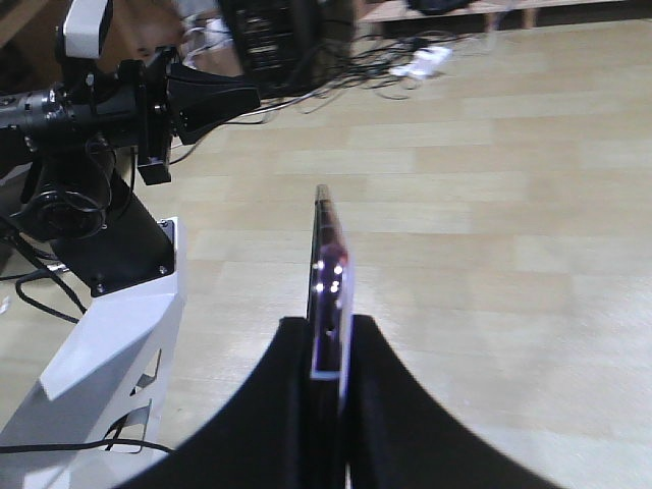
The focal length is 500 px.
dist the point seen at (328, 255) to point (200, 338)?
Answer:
1.38m.
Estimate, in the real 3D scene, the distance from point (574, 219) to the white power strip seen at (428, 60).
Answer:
0.89m.
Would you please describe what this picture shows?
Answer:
A dark, pointed gripper extends over a pale, glossy floor, with black and white equipment on the left and cables in the background.
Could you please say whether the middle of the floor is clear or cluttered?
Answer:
The middle of the floor is clear.
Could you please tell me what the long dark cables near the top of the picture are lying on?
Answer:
The light-coloured floor
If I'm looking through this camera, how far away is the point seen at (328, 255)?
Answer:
0.11m.
